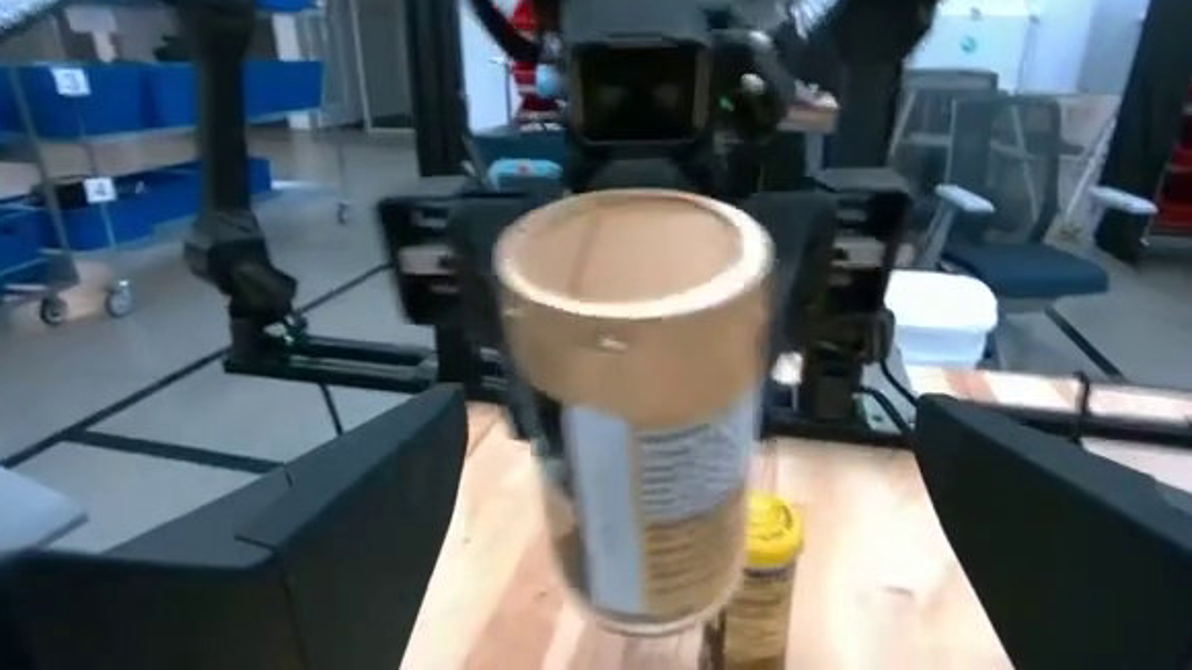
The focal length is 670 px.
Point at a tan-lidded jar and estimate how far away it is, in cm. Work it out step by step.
Position in the image: (631, 266)
Endpoints: (632, 190), (632, 634)
Size in pixels = 634 - 190 = 444 px
Actual size ≈ 11.5 cm
Depth = focal length * actual size / size in pixels = 670 * 11.5 / 444 = 17.4 cm
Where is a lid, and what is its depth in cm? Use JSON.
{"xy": [773, 516], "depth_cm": 34.6}
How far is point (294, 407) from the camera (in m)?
2.317
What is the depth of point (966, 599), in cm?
43.4
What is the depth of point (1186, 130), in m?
3.675
